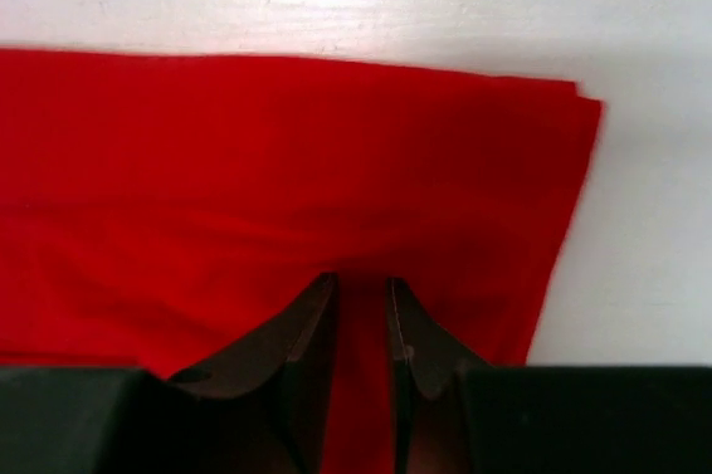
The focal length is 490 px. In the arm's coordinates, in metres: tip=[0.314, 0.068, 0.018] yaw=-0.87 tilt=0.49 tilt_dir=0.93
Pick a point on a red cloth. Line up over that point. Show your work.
Red cloth: pixel (162, 196)
Where the gripper would land: (359, 288)
Offset right in the image ≈ -0.058 m
Offset up in the image ≈ 0.028 m
Image right, in the arm's axes = (cos(yaw), sin(yaw)) = (cos(-0.87), sin(-0.87)) = (0.645, -0.764)
Image up, in the arm's axes = (-sin(yaw), cos(yaw)) = (0.764, 0.645)
Move = offset right · image right + offset up · image up = -0.058 · (0.645, -0.764) + 0.028 · (0.764, 0.645) = (-0.016, 0.062) m
New position = tip + move = (0.314, 0.068) + (-0.016, 0.062) = (0.298, 0.130) m
Distance to move = √((-0.016)² + 0.062²) = 0.064 m
Lined up already (within 0.02 m)? 0.064 ≥ 0.02, so no
